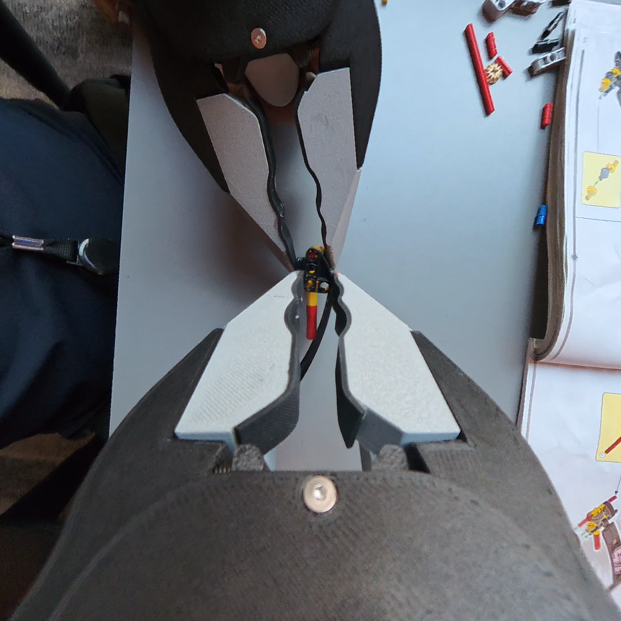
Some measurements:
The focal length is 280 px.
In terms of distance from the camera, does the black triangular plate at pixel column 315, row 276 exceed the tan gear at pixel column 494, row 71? no
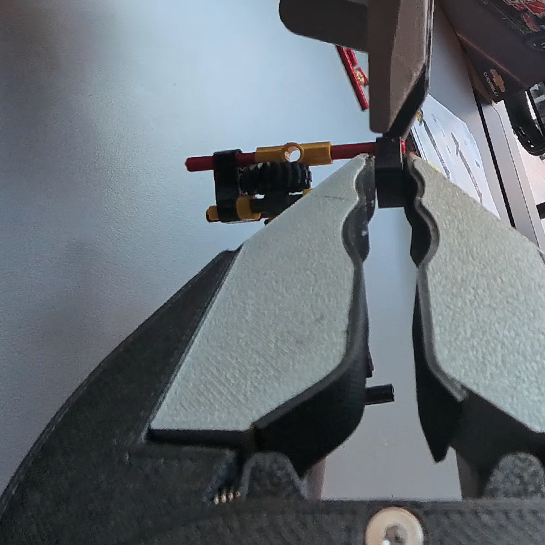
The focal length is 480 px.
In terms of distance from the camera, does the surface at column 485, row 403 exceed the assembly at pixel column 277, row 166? no
